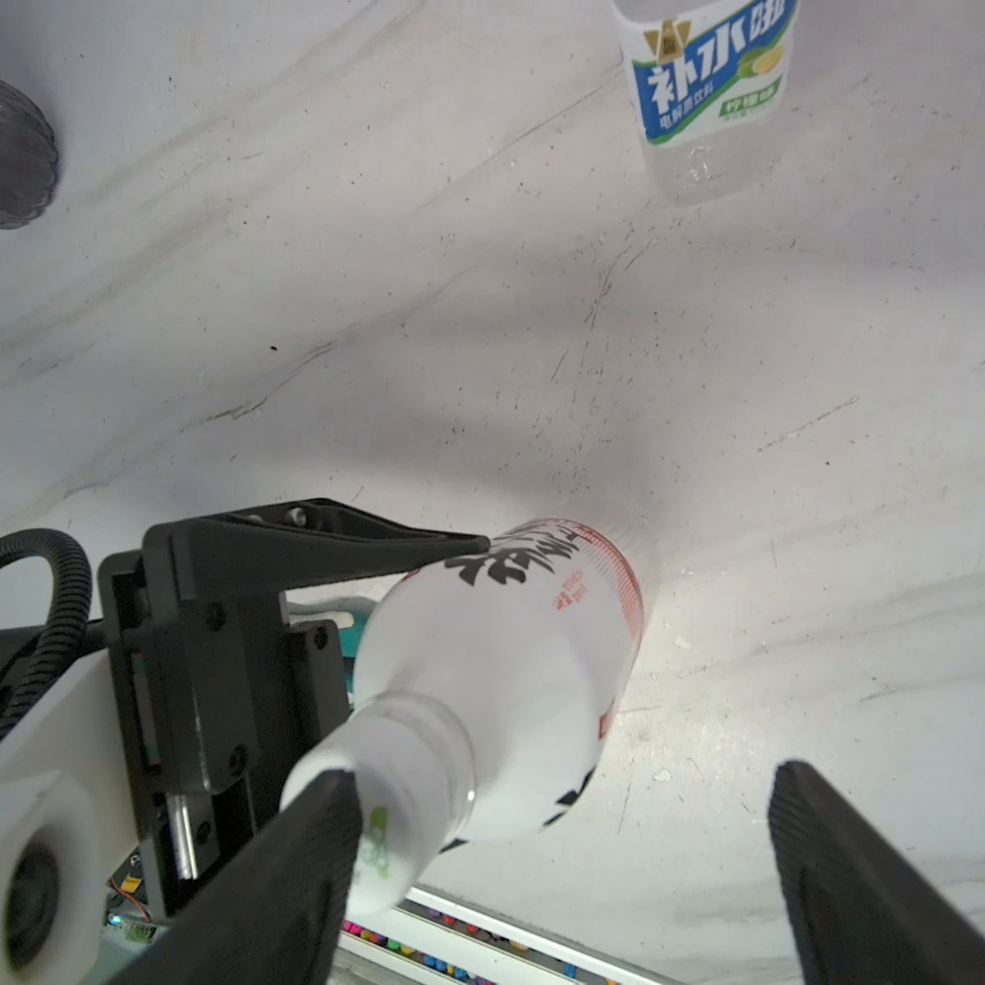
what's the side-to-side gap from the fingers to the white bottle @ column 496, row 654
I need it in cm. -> 1.7 cm to the left or so.
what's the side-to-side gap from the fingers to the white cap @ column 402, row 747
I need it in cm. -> 3.0 cm to the left or so.
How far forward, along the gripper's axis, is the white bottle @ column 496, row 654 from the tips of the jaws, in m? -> It's 0.040 m.
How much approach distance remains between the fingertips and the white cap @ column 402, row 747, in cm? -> 0.9 cm from the fingertips.
